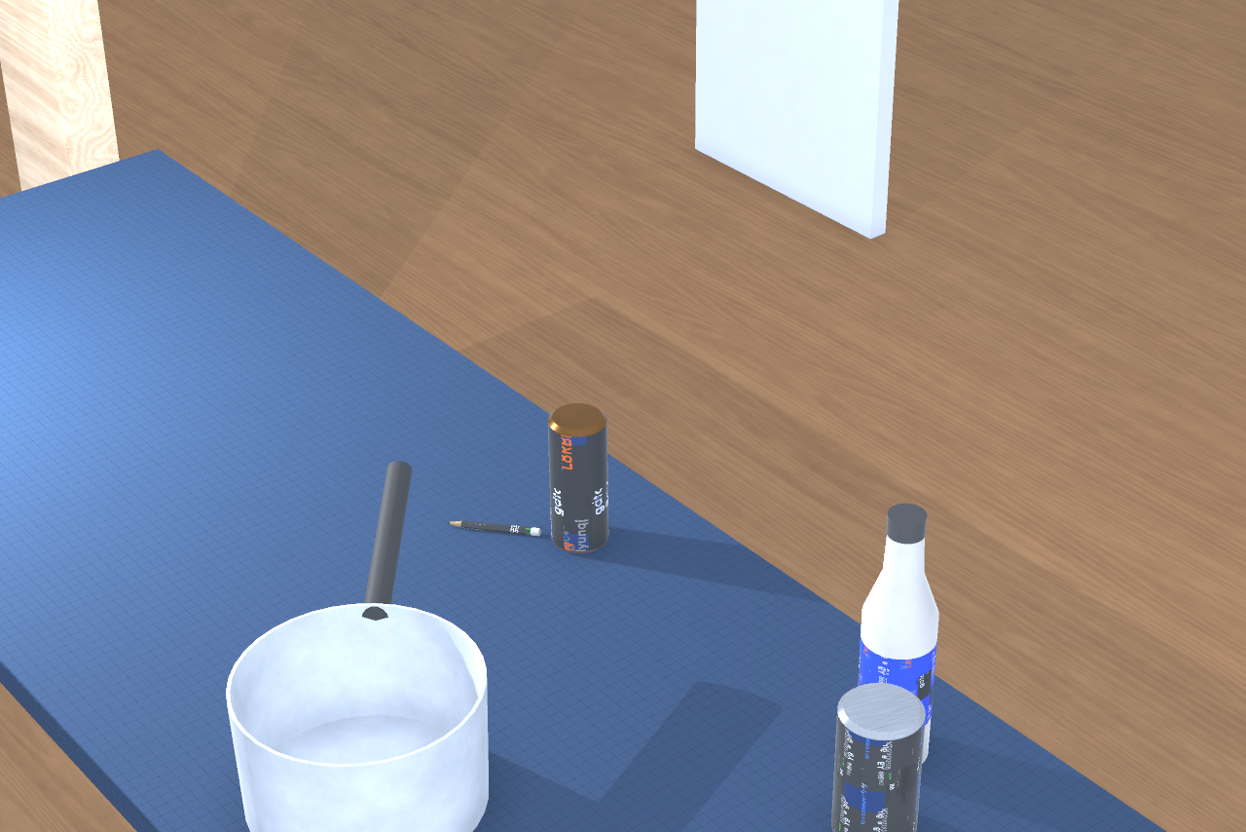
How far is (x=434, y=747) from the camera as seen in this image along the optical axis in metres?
1.71

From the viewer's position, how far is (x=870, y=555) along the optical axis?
348.9 cm

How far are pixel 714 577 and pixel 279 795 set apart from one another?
1.674 feet

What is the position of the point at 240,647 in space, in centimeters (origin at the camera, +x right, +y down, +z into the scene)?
(-33.1, 20.0, 199.2)

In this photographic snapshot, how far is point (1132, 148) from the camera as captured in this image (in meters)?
4.69

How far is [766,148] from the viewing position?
4512 millimetres

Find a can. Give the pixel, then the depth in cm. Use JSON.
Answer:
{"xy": [878, 760], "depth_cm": 171.0}

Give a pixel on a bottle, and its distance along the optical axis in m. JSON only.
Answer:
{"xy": [901, 615], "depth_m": 1.769}

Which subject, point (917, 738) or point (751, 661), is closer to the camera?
point (917, 738)

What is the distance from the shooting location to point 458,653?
183.2 centimetres

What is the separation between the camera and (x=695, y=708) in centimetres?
191.6

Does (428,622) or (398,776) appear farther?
(428,622)

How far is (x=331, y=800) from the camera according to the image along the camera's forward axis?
170.2 cm

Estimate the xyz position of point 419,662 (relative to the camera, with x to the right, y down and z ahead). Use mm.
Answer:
(-166, 201, 1869)

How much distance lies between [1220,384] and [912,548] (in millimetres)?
2302

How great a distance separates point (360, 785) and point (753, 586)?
0.50m

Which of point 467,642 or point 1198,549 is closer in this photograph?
point 467,642

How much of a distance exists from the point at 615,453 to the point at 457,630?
1922 millimetres

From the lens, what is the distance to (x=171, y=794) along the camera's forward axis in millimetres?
1831
